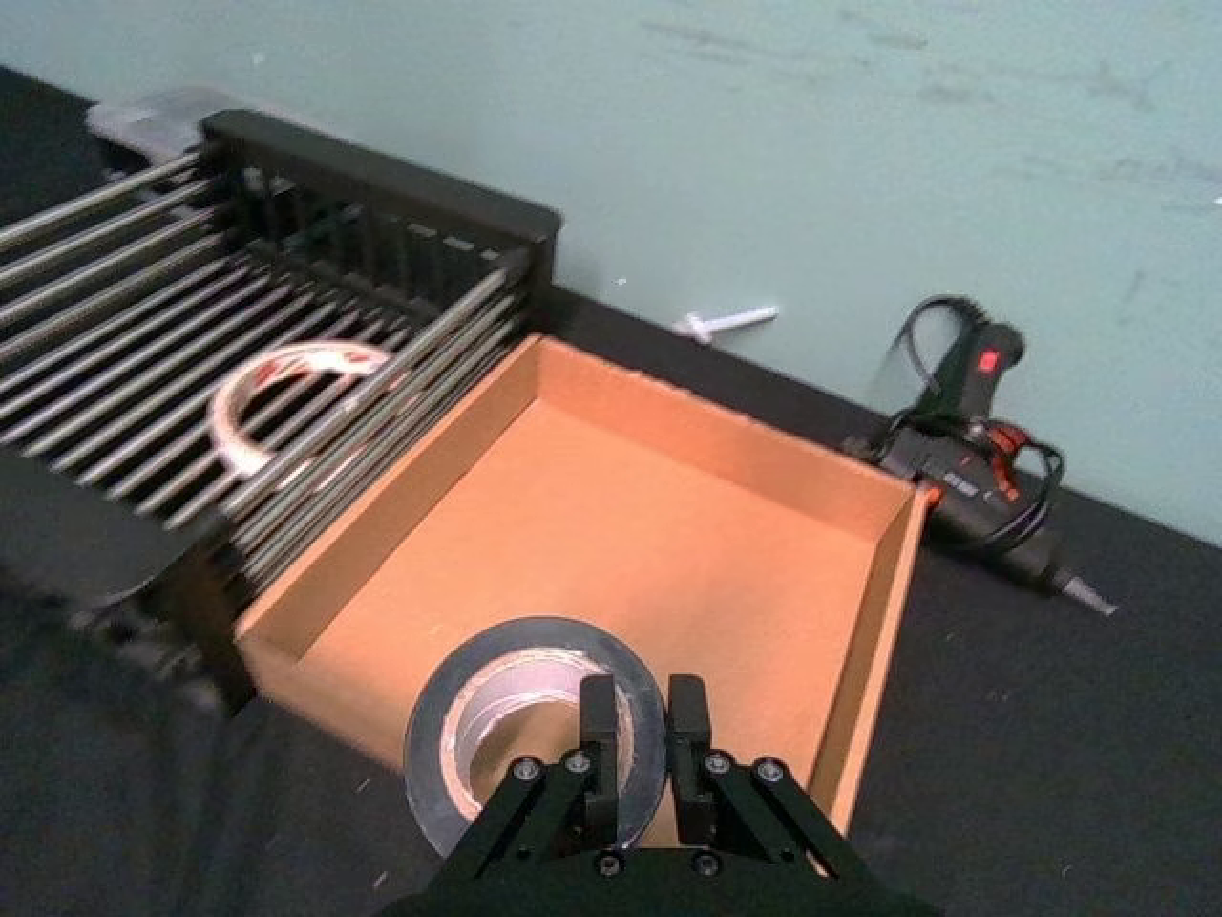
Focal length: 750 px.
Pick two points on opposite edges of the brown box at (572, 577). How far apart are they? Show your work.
True size ≈ 20.6 cm
Edges: (339, 520), (888, 655)
Size in pixels = √((888 - 339)² + (655 - 520)²) = 565 px
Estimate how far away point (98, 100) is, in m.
0.623
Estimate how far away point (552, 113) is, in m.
0.430
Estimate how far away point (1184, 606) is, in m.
0.350
